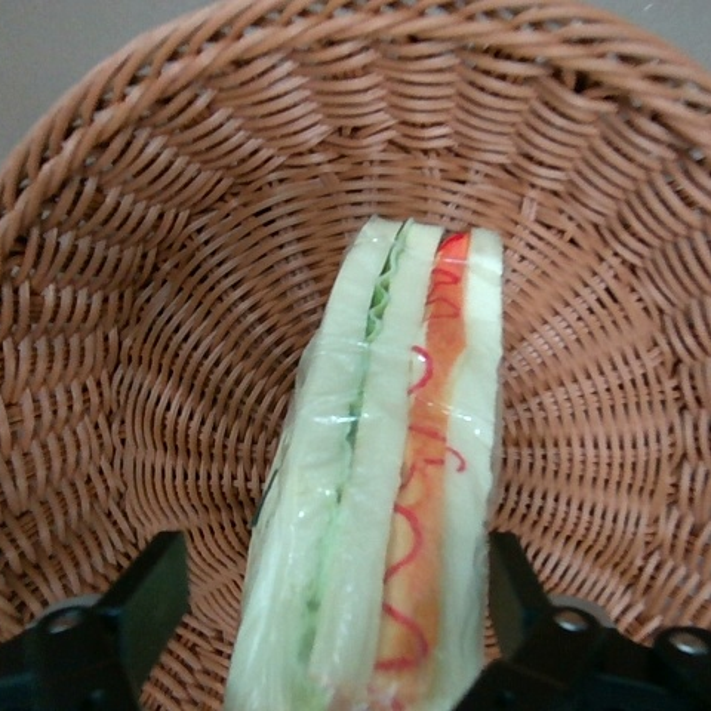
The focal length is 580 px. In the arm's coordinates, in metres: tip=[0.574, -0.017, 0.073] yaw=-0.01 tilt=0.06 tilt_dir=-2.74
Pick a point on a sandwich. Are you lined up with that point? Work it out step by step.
Sandwich: pixel (387, 489)
Spot straight below the gripper: (342, 547)
Offset right in the picture ≈ 0.014 m
Offset up in the picture ≈ 0.030 m
Picture right, in the arm's axes = (cos(yaw), sin(yaw)) = (cos(-0.01), sin(-0.01)) = (1.000, -0.010)
Picture up, in the arm's axes = (-sin(yaw), cos(yaw)) = (0.010, 1.000)
Move = offset right × picture right + offset up × picture up = 0.014 × (1.000, -0.010) + 0.030 × (0.010, 1.000) = (0.014, 0.030) m
Target = tip + move = (0.574, -0.017) + (0.014, 0.030) = (0.588, 0.013) m
Length of the move = √(0.014² + 0.030²) = 0.033 m
Lined up (within 0.02 m)? 0.033 ≥ 0.02, so no
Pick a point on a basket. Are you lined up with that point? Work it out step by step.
Basket: pixel (98, 326)
Spot straight below the gripper: (342, 547)
Offset right in the picture ≈ -0.094 m
Offset up in the picture ≈ 0.057 m
Picture right, in the arm's axes = (cos(yaw), sin(yaw)) = (cos(-0.01), sin(-0.01)) = (1.000, -0.010)
Picture up, in the arm's axes = (-sin(yaw), cos(yaw)) = (0.010, 1.000)
Move = offset right × picture right + offset up × picture up = -0.094 × (1.000, -0.010) + 0.057 × (0.010, 1.000) = (-0.093, 0.058) m
Target = tip + move = (0.574, -0.017) + (-0.093, 0.058) = (0.481, 0.041) m
Length of the move = √((-0.093)² + 0.058²) = 0.110 m
Lined up (within 0.02 m)? 0.110 ≥ 0.02, so no
